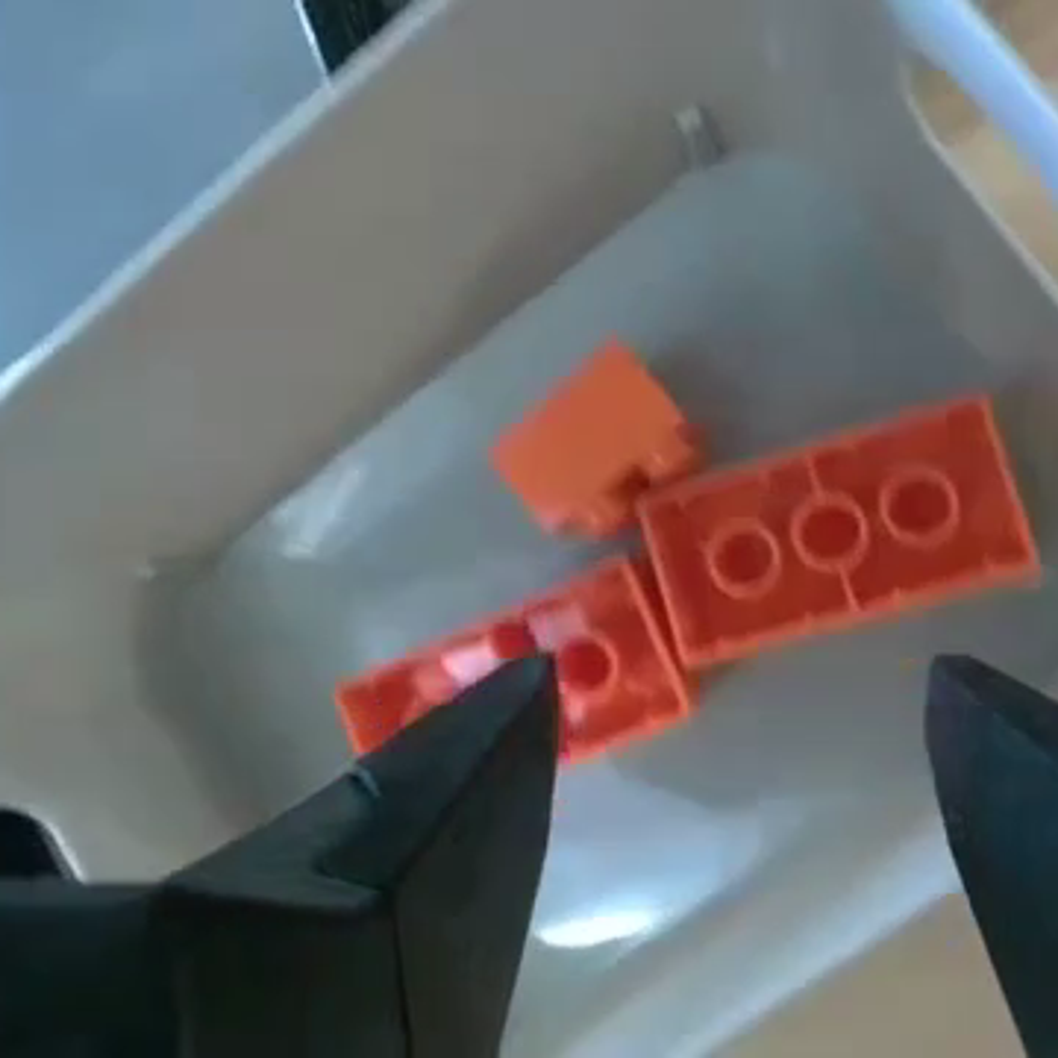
What distance is the red block at <589, 621> from the camera at in mm?
177

will need to grip the orange block at <812, 542>, how wide is it
I need it in mm.
32

Sanity check: how long is the orange block at <812, 542> really in mm?
64

Not the pixel distance, the real one: how far is the red block at <589, 621> from the orange block at <812, 542> in mm?
44

